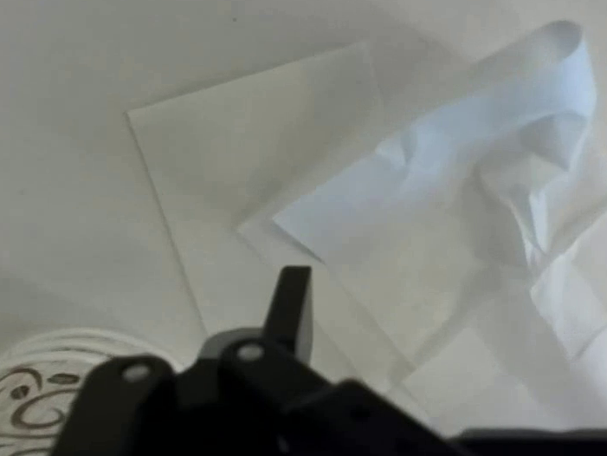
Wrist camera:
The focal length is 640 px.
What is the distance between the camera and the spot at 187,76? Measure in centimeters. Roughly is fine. Approximately 21 cm.
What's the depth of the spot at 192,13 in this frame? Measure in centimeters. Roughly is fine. It's 20 cm away.
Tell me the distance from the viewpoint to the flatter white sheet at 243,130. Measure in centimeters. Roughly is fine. 21 cm or so.
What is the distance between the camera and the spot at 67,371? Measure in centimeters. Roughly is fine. It's about 20 cm away.
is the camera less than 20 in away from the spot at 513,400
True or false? true
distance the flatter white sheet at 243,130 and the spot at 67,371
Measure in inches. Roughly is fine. Close to 4 in.
